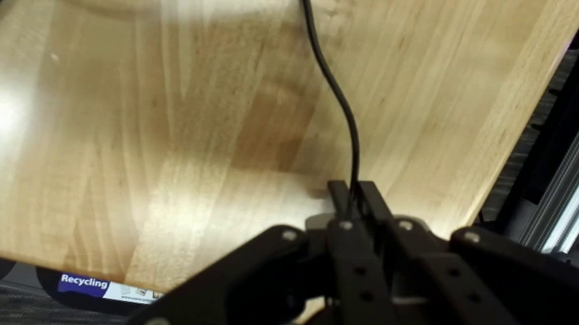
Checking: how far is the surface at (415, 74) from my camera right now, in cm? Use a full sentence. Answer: From the viewpoint of this photo, the surface at (415, 74) is 17.8 cm away.
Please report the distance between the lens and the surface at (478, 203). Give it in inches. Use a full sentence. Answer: Looking through the camera, the surface at (478, 203) is about 8.1 in away.
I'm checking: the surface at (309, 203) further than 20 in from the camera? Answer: no
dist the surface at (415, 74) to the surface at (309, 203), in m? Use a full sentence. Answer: Taking depth into account, the surface at (415, 74) and the surface at (309, 203) are 0.076 m apart.
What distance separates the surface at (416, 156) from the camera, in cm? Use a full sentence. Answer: The depth of the surface at (416, 156) is 19.0 cm.
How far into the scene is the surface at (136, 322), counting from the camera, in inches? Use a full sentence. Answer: The surface at (136, 322) has a depth from the camera of 3.3 in.
